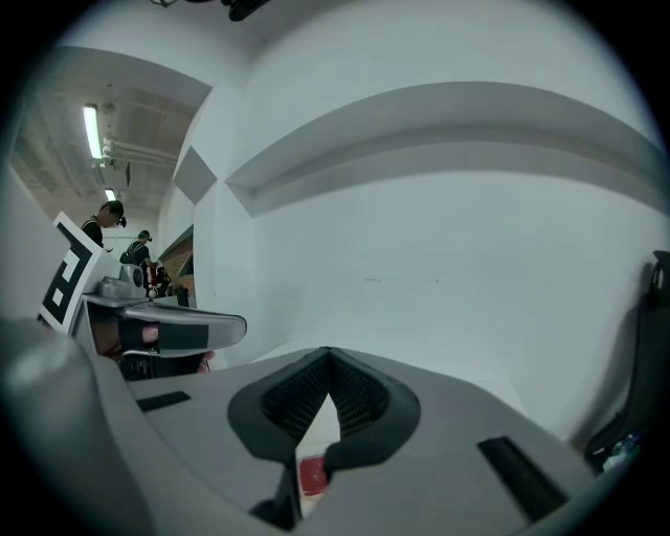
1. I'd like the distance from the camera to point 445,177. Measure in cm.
about 32.5 cm
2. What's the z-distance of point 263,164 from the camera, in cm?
about 51.3 cm
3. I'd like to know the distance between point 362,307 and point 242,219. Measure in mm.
about 655 mm
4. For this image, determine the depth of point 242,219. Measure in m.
about 0.665 m
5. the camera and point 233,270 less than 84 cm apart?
yes
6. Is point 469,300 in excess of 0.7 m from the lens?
no
